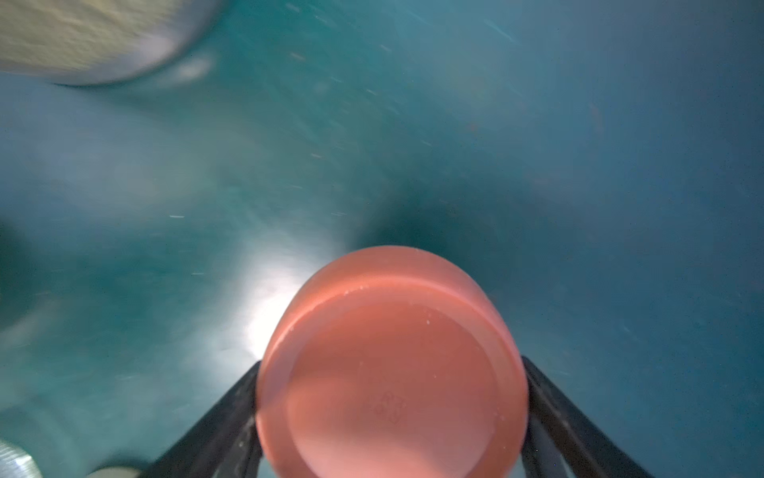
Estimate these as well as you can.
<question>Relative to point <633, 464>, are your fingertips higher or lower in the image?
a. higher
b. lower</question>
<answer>a</answer>
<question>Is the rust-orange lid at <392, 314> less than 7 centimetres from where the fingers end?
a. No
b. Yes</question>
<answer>b</answer>
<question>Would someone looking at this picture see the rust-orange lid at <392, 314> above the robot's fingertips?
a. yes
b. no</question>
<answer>a</answer>
